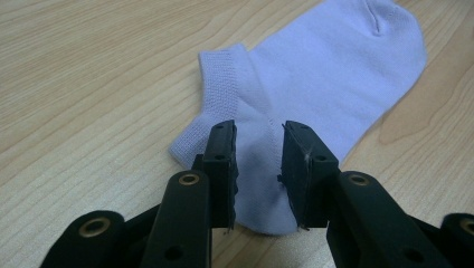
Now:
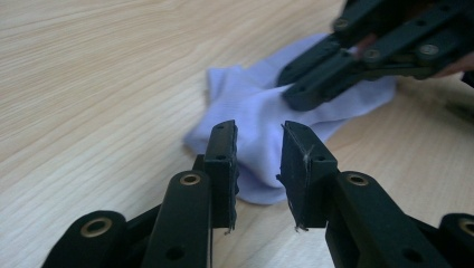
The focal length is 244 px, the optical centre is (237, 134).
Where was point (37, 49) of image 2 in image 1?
[37, 32]
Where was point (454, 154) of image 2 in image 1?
out of view
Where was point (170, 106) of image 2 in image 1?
[179, 91]
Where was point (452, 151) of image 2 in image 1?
out of view
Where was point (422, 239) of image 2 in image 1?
on the gripper
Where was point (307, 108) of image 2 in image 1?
moved
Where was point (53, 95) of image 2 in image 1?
[50, 83]
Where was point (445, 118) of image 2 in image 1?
out of view
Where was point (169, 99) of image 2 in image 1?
[178, 83]
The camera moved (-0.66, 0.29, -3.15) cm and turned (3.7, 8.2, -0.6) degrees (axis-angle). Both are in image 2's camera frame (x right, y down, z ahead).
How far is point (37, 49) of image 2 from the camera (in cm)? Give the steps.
Match in image 1: (37, 32)
Lens distortion: small
Corrected for the turn = (37, 32) rotated by (-3.7, -8.2, 0.6) degrees = (-21, 35)
Shift in x = -21 − 37 = -58 px
Pixels from centre = -21 − 237 = -258 px
Depth = (focal length × move right − pixels from centre × move ahead) / shift = (244 × (-0.66) − (-258) × (-3.15)) / (-58) = (-161.04 − 812.7) / (-58) = -973.74 / (-58) = 16.8 cm
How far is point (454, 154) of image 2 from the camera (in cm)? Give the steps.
Match in image 1: out of view, so can't triangulate
Depth ≈ 19.0 cm
